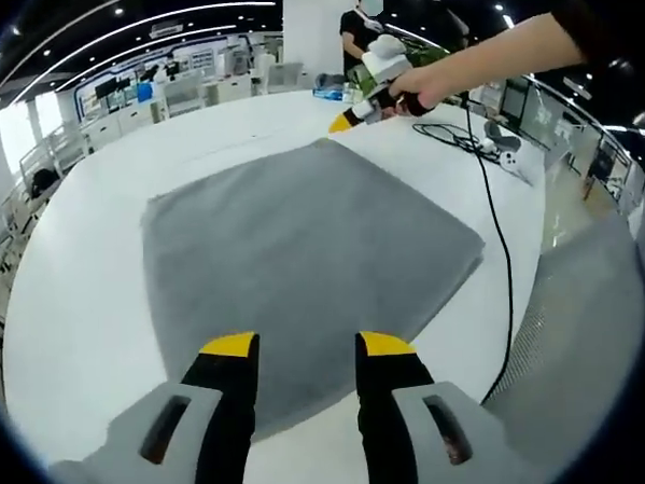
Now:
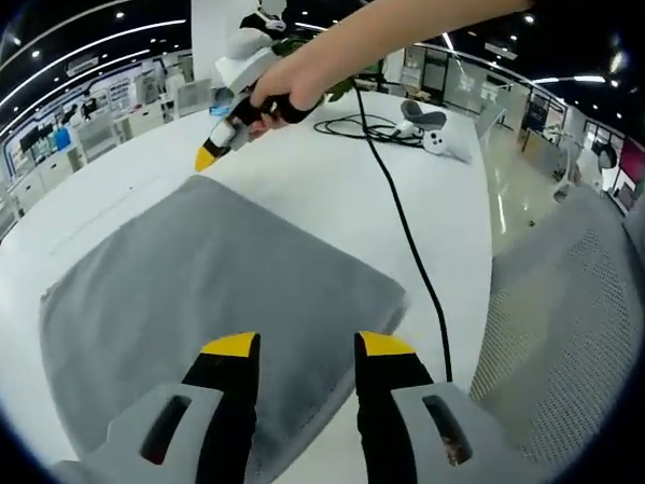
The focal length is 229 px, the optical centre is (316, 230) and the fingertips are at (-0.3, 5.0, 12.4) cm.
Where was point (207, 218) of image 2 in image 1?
[344, 169]
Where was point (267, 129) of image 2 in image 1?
[395, 115]
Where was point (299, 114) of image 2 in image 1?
[422, 110]
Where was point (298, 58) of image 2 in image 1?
[430, 71]
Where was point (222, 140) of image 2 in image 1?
[362, 113]
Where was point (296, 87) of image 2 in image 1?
[425, 90]
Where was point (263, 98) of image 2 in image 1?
[398, 91]
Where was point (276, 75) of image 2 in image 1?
[411, 78]
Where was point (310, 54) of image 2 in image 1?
[440, 70]
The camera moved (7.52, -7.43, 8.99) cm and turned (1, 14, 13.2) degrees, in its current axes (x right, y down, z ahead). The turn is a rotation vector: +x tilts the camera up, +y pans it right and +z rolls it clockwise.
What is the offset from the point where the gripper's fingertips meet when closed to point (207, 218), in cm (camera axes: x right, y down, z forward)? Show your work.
Match in image 1: (344, 169)
Lens distortion: too large to triangulate
Depth ≈ 27.7 cm
Right of the camera ≈ -14.4 cm
Down from the camera ≈ -1.7 cm
From the fingertips = (right, down, depth) - fingertips = (-14.4, -1.7, 27.7) - (-0.3, 5.0, 12.4) = (-14.1, -6.7, 15.3) cm
Would closing now pinch that exact spot? no
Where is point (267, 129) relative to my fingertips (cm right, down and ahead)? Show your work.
Match in image 1: (395, 115)
Lens distortion: too large to triangulate
Depth ≈ 26.1 cm
Right of the camera ≈ -6.1 cm
Down from the camera ≈ -12.6 cm
From the fingertips = (right, down, depth) - fingertips = (-6.1, -12.6, 26.1) - (-0.3, 5.0, 12.4) = (-5.8, -17.6, 13.7) cm
Would closing now pinch that exact spot? no
